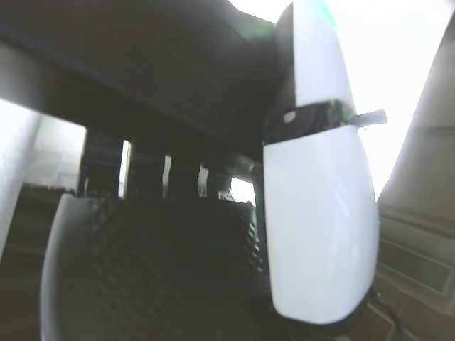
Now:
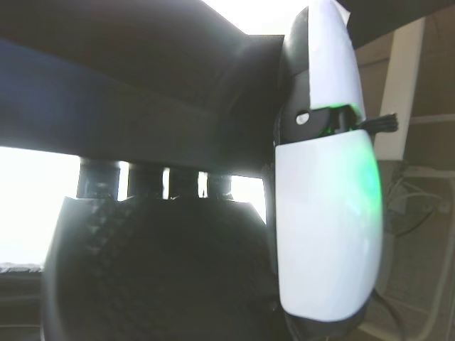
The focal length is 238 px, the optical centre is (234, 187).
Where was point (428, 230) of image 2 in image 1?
out of view
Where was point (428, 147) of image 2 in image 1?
out of view
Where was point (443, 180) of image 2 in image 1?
out of view
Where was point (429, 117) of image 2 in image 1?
out of view
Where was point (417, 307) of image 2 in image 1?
out of view
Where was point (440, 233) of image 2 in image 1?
out of view
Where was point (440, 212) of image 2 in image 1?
out of view
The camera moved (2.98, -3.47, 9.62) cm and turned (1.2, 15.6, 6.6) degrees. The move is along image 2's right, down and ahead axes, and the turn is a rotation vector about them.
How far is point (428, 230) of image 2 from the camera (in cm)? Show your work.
Same point in image 1: out of view, so can't triangulate
Estimated depth: about 185.7 cm
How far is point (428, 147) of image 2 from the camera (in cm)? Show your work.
Same point in image 1: out of view, so can't triangulate
Estimated depth: about 189.7 cm
